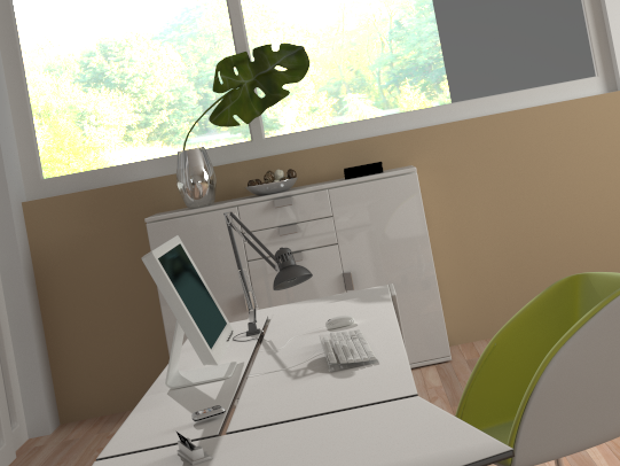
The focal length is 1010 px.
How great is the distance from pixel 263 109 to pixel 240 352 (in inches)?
95.2

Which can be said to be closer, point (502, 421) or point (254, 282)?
point (502, 421)

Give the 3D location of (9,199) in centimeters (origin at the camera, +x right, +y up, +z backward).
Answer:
(-169, 20, -589)

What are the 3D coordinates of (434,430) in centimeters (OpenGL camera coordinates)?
(27, -42, -226)

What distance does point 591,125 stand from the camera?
5922mm

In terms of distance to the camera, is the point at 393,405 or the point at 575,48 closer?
the point at 393,405

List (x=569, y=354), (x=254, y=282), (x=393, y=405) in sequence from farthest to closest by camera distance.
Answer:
(x=254, y=282), (x=569, y=354), (x=393, y=405)

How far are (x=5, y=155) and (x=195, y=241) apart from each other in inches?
48.4

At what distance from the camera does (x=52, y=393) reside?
615cm

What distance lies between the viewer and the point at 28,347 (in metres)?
5.97

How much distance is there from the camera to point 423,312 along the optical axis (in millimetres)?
5690

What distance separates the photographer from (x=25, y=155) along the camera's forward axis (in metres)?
6.15

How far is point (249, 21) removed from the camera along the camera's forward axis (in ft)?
19.8

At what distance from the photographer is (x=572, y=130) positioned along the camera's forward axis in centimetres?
593

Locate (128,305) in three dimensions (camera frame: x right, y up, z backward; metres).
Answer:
(-1.05, -0.41, -6.12)

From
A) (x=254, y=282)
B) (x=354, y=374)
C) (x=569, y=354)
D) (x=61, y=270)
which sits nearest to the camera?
(x=569, y=354)

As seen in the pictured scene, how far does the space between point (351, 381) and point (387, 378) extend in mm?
109

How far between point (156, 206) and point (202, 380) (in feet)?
9.75

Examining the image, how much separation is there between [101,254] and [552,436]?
389 centimetres

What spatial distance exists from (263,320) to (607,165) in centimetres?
280

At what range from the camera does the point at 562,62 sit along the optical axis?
600 centimetres

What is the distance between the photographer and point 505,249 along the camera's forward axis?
602 centimetres

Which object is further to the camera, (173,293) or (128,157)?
(128,157)
